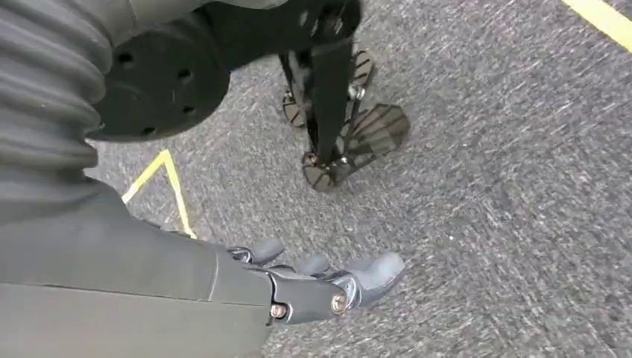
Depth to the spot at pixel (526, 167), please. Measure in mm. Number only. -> 413
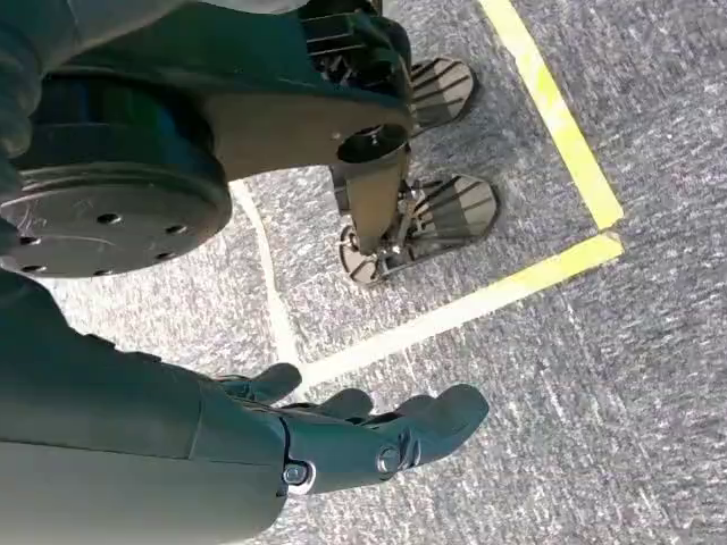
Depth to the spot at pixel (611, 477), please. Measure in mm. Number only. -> 443
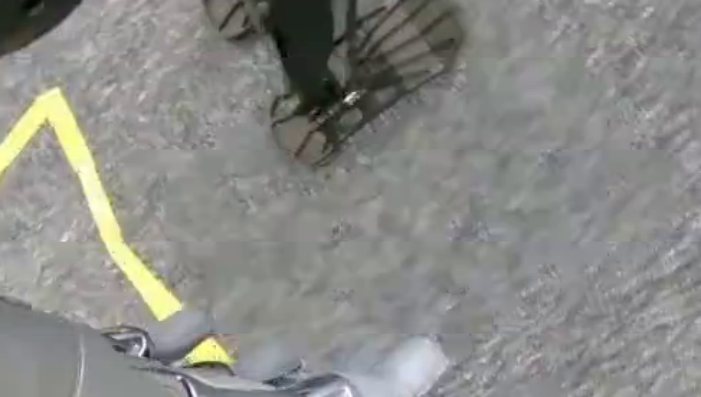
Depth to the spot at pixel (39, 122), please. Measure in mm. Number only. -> 731
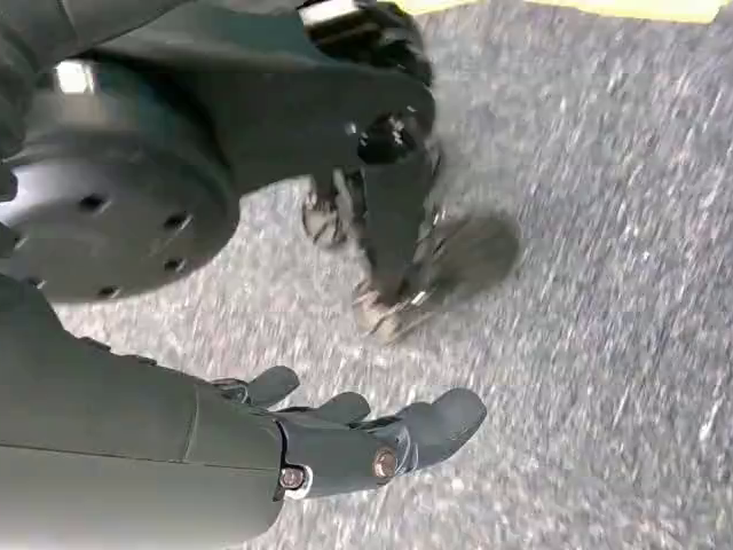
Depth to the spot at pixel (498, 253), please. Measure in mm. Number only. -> 504
